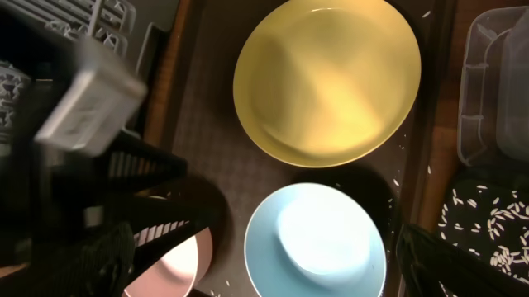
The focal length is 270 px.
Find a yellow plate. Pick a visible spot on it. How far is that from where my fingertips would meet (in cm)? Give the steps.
Where the fingertips would meet: pixel (261, 245), depth ~ 9.5 cm
Yellow plate: pixel (327, 78), depth ~ 28.1 cm
Forward = object depth - fingertip depth = 28.1 - 9.5 = 18.6 cm
Right of the fingertips ~ 6.9 cm
Down from the fingertips ~ -10.7 cm
Distance = sqrt(forward**2 + right**2 + down**2) = sqrt(18.6**2 + 6.9**2 + (-10.7)**2) = 22.5 cm
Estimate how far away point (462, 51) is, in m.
0.24
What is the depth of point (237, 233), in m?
0.30
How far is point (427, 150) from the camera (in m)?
0.24
